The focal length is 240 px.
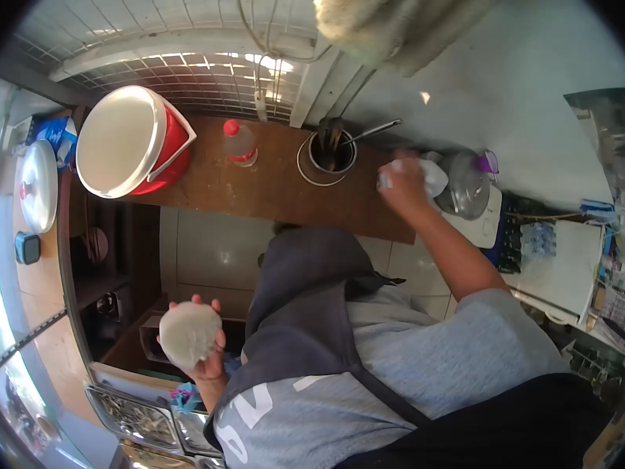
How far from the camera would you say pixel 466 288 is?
28.8 centimetres

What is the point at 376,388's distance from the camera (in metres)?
0.125

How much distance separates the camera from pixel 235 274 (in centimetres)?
118.1

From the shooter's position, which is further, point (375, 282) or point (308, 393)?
point (375, 282)

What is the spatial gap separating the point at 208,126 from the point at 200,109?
8.0 centimetres

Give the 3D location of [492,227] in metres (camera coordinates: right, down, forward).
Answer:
(0.916, -0.050, 0.972)

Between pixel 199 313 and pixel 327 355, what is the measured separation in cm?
25.0

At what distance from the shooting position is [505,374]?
9.2cm

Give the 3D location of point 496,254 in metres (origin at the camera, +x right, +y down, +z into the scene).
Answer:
(1.048, 0.096, 1.063)

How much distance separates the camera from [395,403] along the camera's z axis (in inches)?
4.50

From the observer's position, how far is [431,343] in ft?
0.440

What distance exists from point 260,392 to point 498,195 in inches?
53.53

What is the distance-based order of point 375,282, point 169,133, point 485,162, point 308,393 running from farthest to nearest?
point 485,162, point 169,133, point 375,282, point 308,393

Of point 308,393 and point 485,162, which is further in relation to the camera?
point 485,162

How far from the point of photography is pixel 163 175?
0.656m

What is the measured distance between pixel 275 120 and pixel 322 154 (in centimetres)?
22.5

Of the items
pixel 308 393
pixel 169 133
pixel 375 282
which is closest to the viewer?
pixel 308 393

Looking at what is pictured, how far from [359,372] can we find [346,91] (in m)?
0.573

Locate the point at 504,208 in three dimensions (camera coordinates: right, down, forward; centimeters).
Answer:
(110.9, -17.3, 105.5)

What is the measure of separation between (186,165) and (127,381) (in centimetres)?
71.3

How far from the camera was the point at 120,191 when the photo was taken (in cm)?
37.8

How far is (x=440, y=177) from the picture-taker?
0.532 meters

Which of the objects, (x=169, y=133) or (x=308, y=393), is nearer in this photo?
(x=308, y=393)
